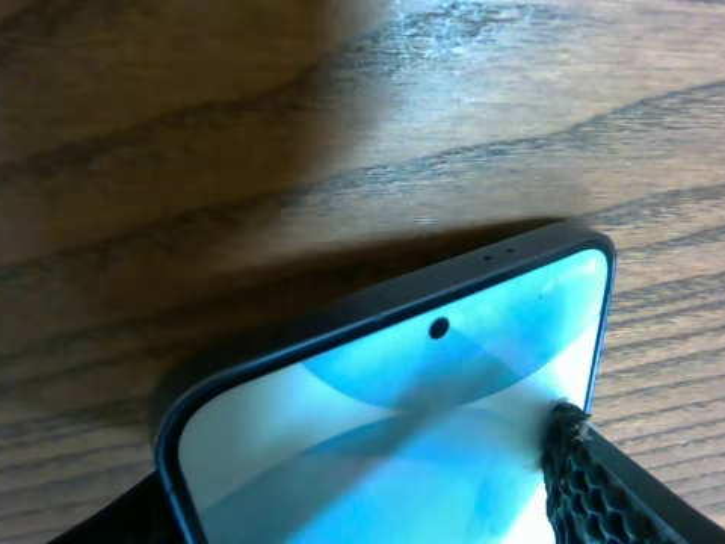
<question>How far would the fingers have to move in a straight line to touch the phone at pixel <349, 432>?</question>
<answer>1.7 cm</answer>
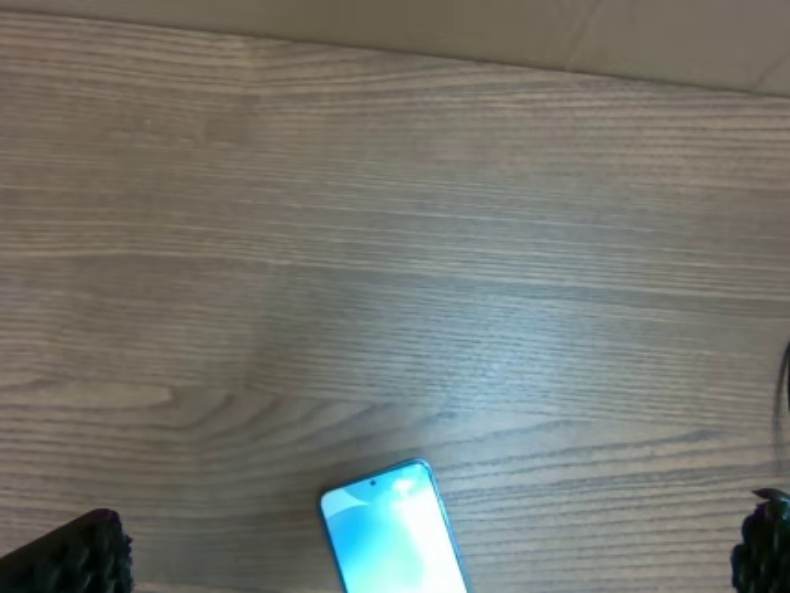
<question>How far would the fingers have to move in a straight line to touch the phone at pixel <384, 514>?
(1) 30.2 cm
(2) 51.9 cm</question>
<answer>(1)</answer>
